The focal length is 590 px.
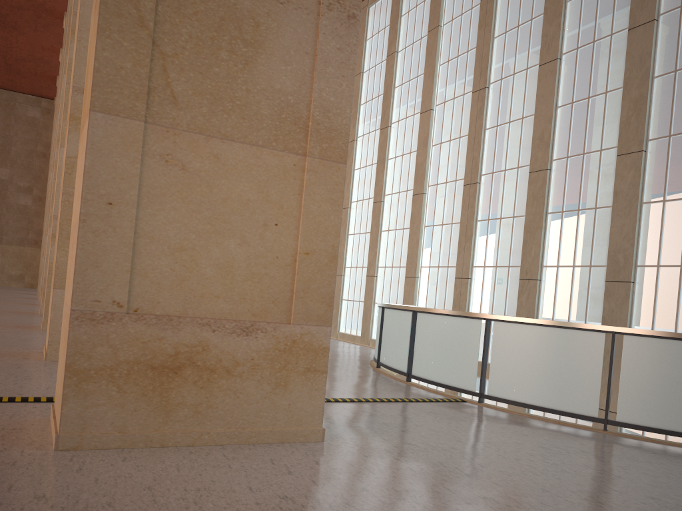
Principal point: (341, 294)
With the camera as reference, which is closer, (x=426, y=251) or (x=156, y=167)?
(x=156, y=167)

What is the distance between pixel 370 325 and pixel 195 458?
2134 centimetres

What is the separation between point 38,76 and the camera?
4755 centimetres

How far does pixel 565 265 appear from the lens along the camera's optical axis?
17.7 metres

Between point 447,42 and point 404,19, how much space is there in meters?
4.17

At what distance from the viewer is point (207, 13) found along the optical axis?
6.62 metres

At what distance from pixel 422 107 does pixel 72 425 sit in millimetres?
21984

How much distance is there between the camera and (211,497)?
16.8 feet

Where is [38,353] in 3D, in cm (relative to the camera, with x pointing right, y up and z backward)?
(-659, -130, -1283)

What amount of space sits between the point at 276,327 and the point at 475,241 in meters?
15.6

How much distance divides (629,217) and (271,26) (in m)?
12.4

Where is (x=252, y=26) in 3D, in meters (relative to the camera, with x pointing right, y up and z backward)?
(-1.03, 3.12, -6.87)

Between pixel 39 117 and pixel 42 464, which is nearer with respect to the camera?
pixel 42 464

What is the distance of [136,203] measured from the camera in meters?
6.35

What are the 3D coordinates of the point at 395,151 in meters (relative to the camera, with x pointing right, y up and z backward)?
(2.50, 6.51, -26.86)

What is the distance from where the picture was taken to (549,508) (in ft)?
18.6

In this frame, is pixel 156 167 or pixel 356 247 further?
pixel 356 247

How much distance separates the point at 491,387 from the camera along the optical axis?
37.3ft

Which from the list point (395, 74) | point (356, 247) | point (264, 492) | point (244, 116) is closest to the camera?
point (264, 492)

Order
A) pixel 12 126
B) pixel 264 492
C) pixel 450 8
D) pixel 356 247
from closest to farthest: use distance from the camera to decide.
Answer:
pixel 264 492 → pixel 450 8 → pixel 356 247 → pixel 12 126

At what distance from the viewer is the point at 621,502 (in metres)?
6.06

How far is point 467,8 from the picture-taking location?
23120 millimetres

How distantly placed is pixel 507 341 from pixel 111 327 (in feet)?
24.5
